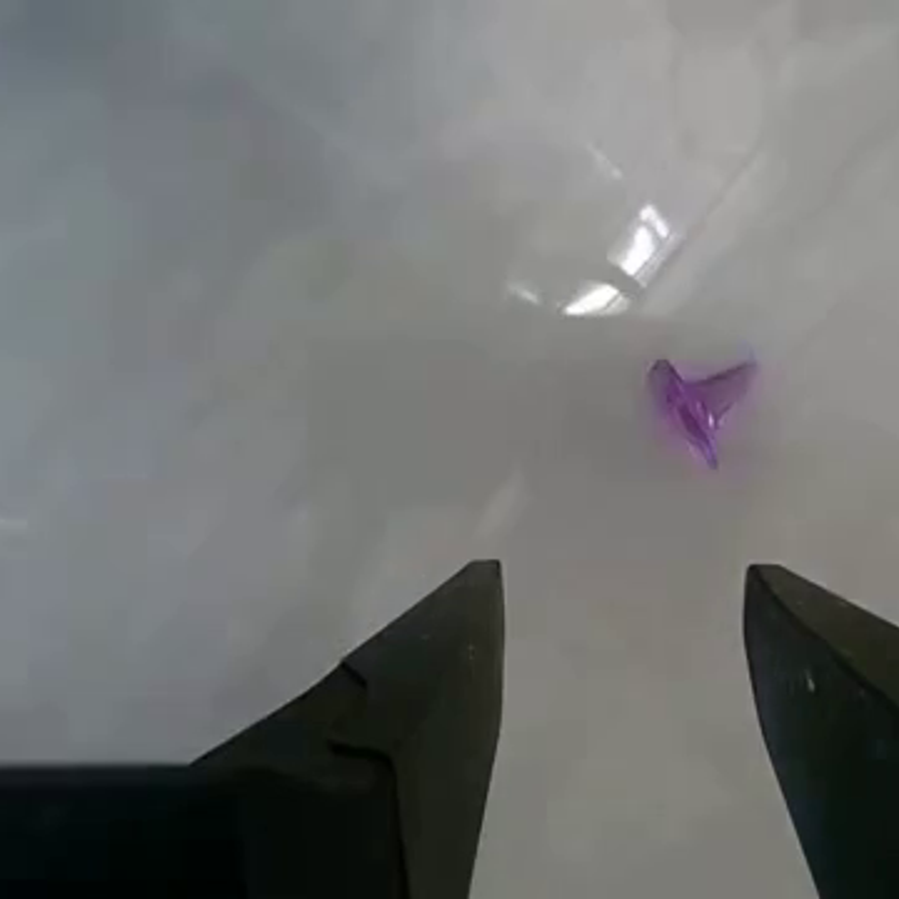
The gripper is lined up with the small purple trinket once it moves 18 mm right and 10 mm up.
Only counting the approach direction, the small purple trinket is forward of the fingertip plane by 63 mm.
